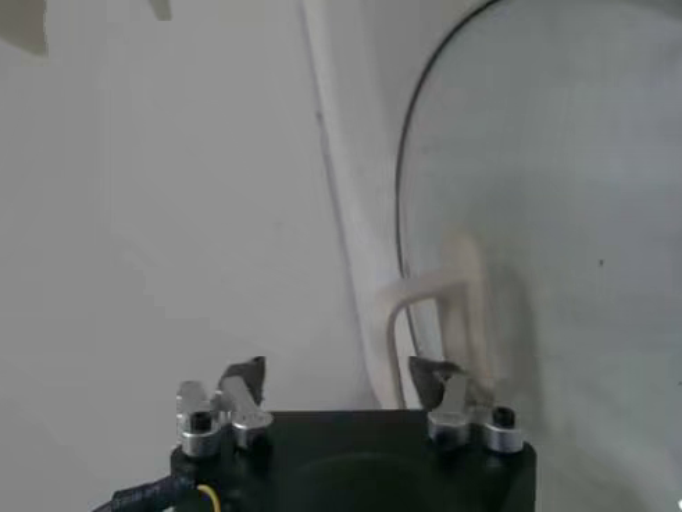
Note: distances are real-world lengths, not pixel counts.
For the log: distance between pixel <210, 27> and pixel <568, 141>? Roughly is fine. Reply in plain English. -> Roughly 0.42 m in a straight line.
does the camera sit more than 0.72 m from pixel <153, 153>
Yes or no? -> No
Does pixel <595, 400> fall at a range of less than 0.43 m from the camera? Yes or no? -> Yes
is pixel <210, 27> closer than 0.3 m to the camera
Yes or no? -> No
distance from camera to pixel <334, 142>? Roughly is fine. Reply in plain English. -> Roughly 0.48 m.
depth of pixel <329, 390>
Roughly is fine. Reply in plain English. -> It's roughly 0.58 m from the lens.
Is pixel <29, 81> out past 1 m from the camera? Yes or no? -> No
